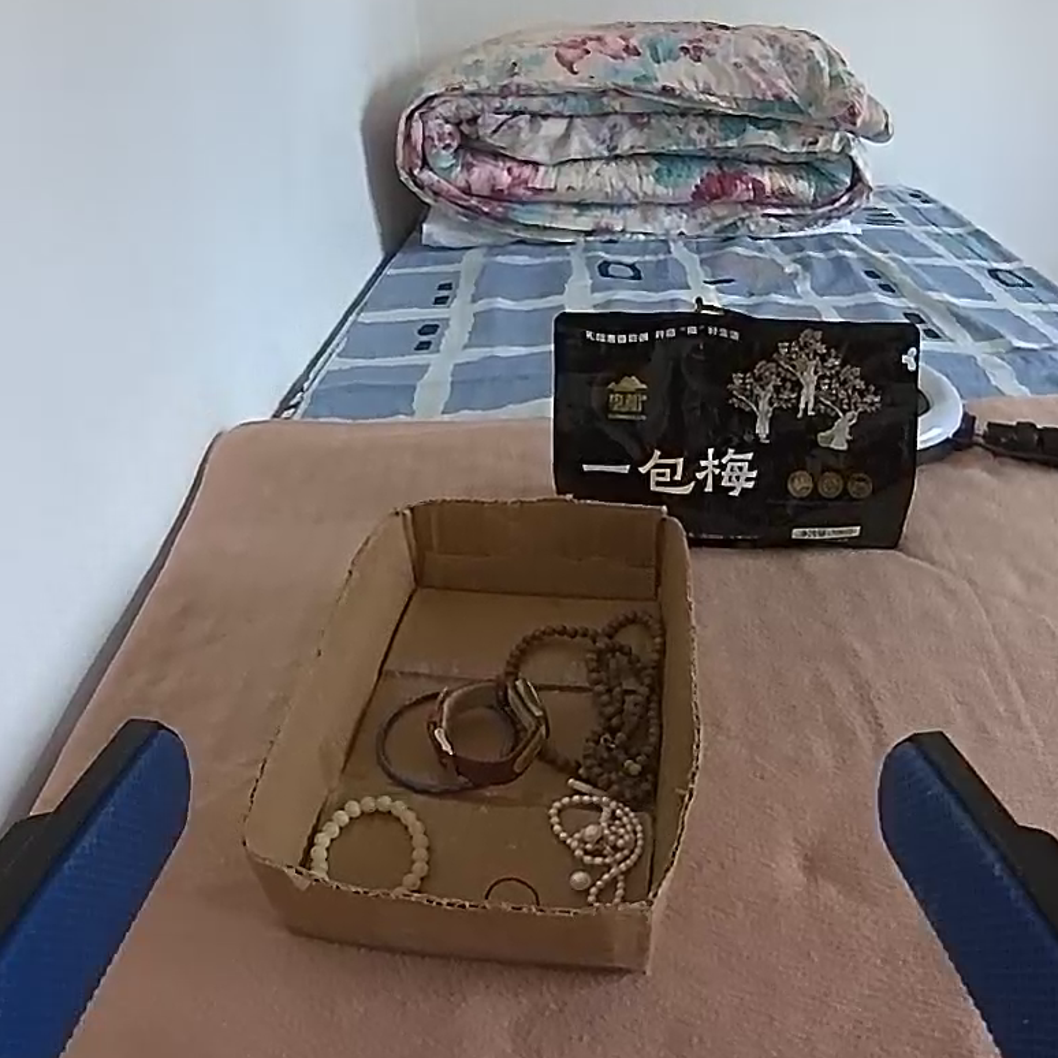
To slide the black snack bag at <736, 449> toward the centre of the photo, which side of it should I push, left or right?
a) left
b) right

b)

To slide the black snack bag at <736, 449> toward the centre of the photo, which side of it should I push, right or left?
a) left
b) right

b)

